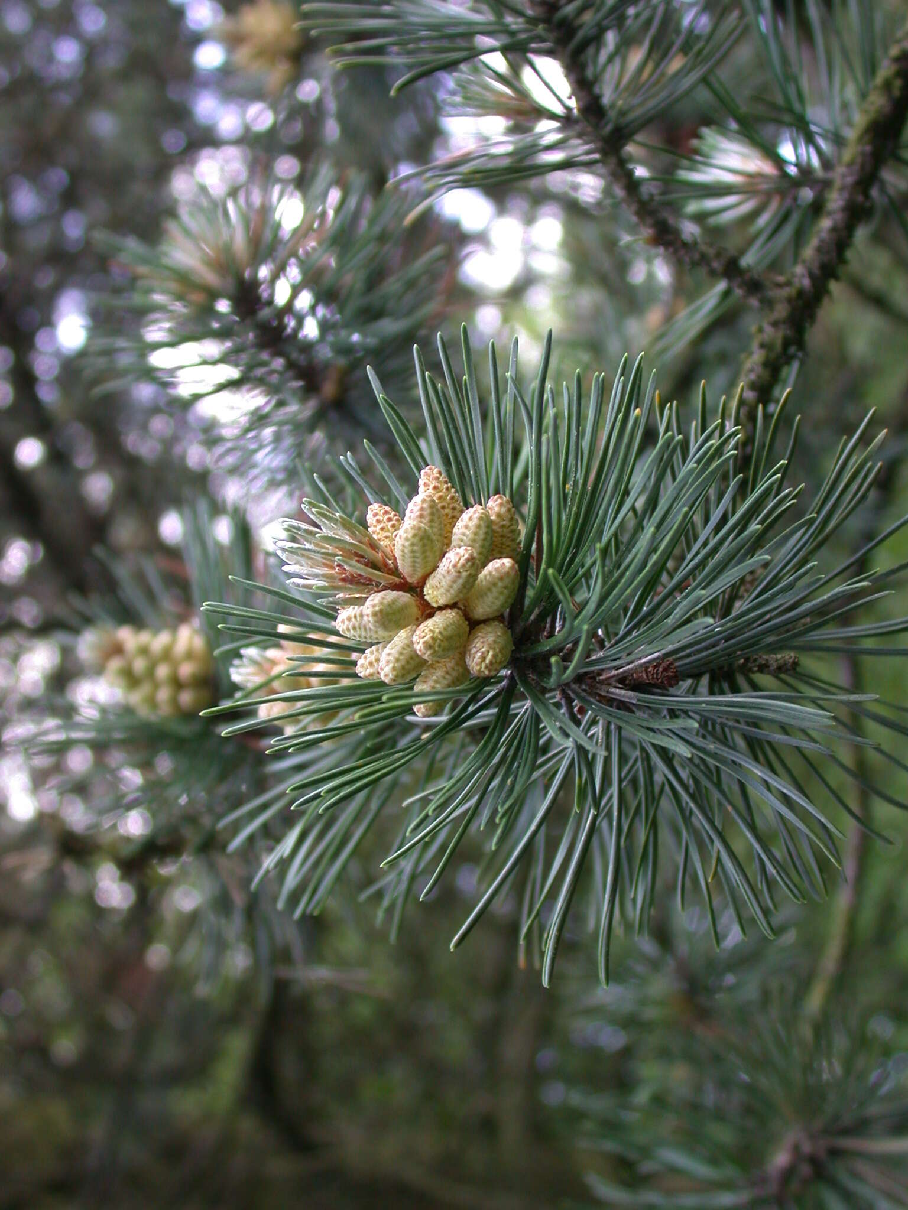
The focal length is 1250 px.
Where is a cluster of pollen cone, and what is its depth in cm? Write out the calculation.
Pixel: (417, 585)
Edge pixels: (288, 524), (509, 631)
Apparent size = sqrt((509 - 288)**2 + (631 - 524)**2) = 246 px
Real size ~ 3.7 cm
Distance from the camera = focal length * real size / apparent size = 1250 * 3.7 / 246 = 18.8 cm
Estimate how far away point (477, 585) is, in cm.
18.6
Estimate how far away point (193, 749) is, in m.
0.289
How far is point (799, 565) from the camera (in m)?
0.202
